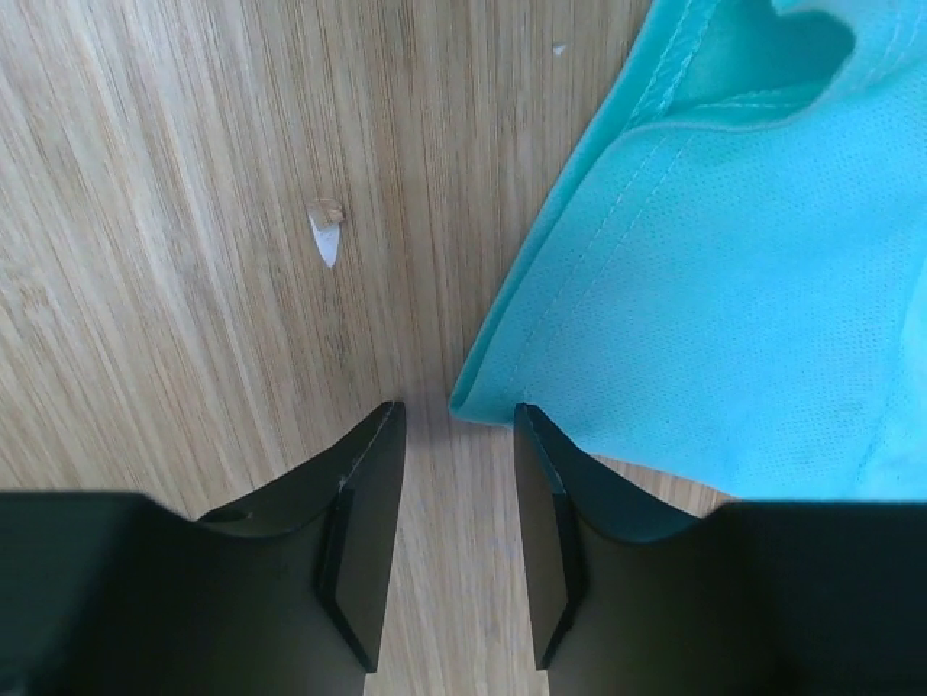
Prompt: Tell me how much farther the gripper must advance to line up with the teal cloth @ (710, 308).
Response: Roughly 24 mm ahead of the tips.

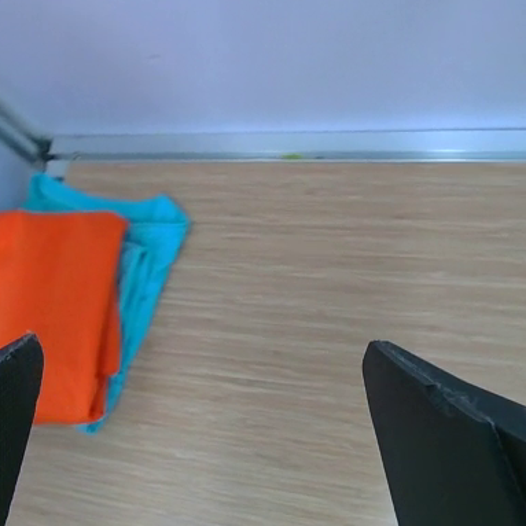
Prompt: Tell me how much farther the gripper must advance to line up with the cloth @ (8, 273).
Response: Roughly 253 mm ahead of the tips.

